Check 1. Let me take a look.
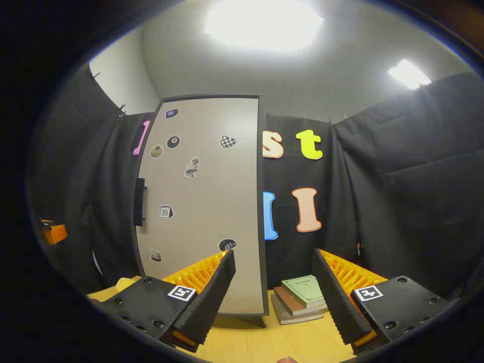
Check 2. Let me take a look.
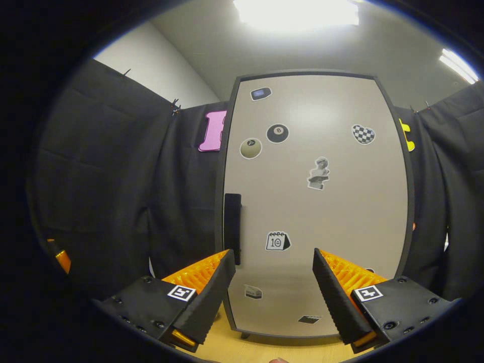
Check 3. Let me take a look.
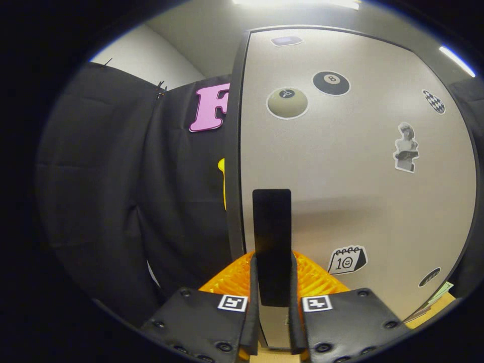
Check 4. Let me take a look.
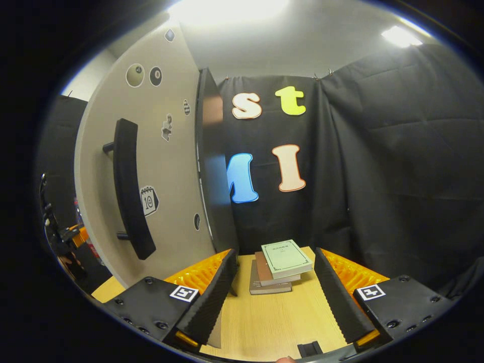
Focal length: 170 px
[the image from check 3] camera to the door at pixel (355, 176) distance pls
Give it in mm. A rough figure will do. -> 132 millimetres
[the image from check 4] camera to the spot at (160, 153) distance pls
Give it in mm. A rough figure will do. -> 242 millimetres
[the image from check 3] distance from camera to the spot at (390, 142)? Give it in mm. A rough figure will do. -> 116 millimetres
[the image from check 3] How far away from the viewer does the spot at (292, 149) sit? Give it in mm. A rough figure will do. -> 157 millimetres
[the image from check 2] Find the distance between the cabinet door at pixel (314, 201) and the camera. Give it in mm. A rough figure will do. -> 257 millimetres
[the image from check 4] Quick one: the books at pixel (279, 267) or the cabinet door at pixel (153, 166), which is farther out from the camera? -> The books
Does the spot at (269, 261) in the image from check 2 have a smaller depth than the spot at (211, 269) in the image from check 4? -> No
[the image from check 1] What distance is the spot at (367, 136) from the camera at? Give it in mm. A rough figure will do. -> 759 millimetres
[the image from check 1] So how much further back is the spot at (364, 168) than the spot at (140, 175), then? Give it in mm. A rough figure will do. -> 320 millimetres
